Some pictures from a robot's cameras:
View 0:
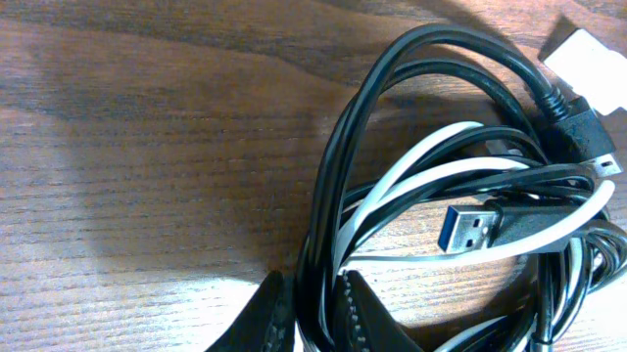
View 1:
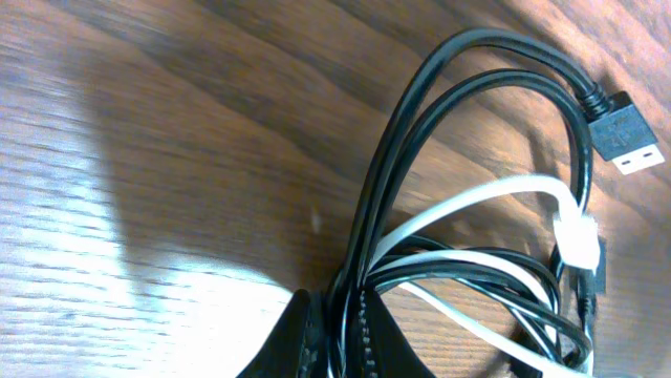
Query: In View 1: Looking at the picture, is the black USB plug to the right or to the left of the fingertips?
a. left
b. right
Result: b.
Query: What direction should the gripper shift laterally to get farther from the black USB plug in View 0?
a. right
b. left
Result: b.
